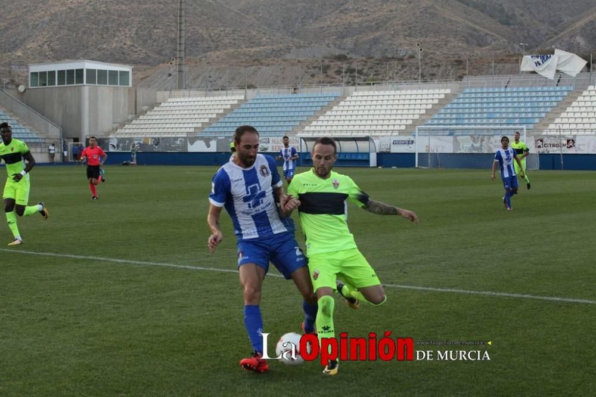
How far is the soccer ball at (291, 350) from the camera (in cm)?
669.5
